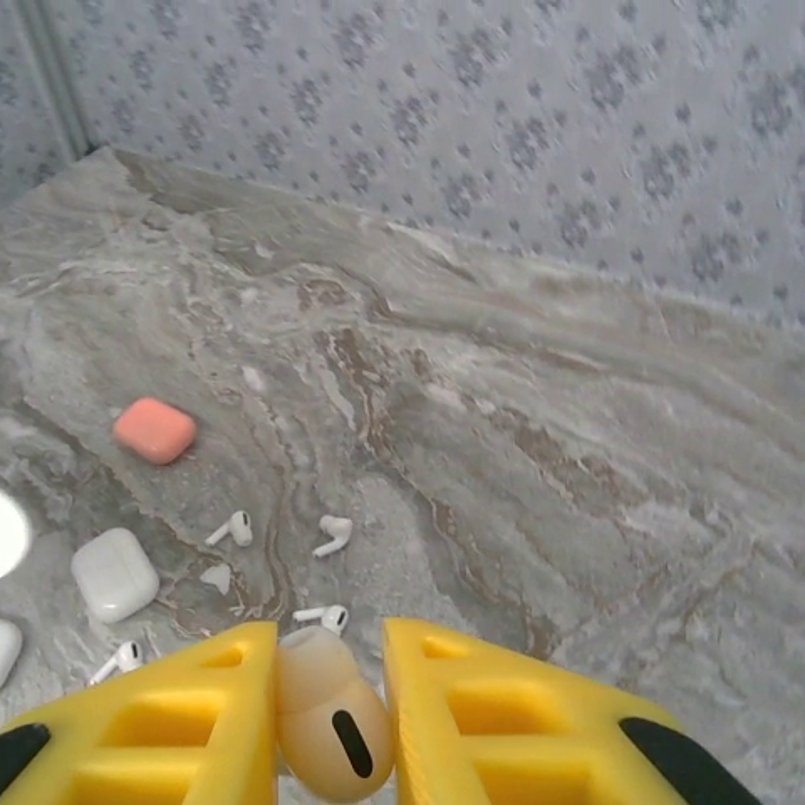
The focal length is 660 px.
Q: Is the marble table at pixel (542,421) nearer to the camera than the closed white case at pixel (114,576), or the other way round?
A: the closed white case
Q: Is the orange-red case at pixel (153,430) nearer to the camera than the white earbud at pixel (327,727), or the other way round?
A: the white earbud
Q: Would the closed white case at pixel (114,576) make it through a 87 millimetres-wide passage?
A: yes
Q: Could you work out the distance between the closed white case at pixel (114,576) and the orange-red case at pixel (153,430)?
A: roughly 0.119 metres
